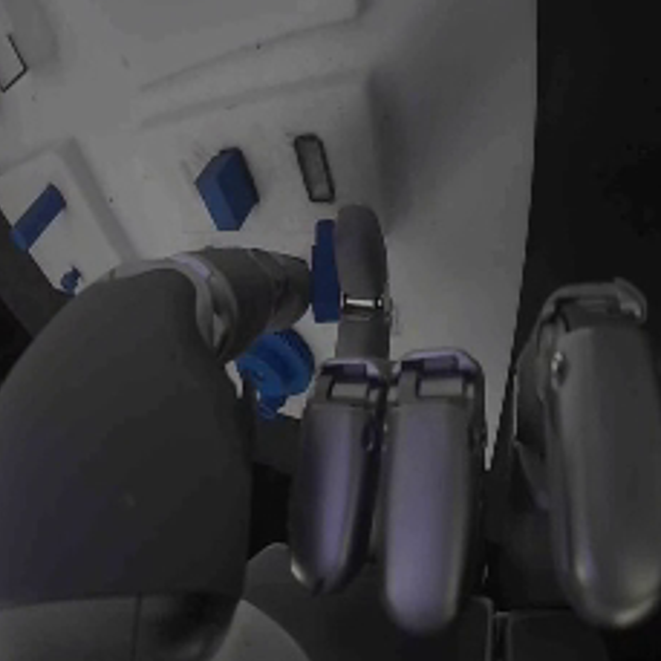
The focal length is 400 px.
Input: how far is the spot at pixel x=114, y=215 from the spot at pixel x=111, y=197 in real life
Output: 1.2 centimeters
Input: How far from the camera would you say the spot at pixel x=171, y=139 is?
Output: 15.3 centimeters
Input: Judging by depth only, is the spot at pixel x=405, y=139 nearer to the viewer than the spot at pixel x=1, y=145? True or false?
Output: true
Input: Tell me how far into the scene the spot at pixel x=111, y=197 sits, measured from the camera.
Output: 20.9 centimeters
